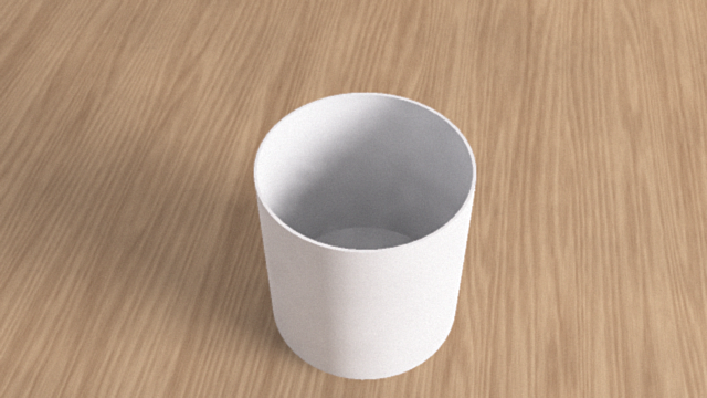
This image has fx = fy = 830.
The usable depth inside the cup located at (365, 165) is 0.075 metres.
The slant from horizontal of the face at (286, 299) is 90°.
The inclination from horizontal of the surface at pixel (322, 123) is 90°.
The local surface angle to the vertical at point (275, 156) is 0°.
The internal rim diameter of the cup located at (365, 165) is 0.072 metres.
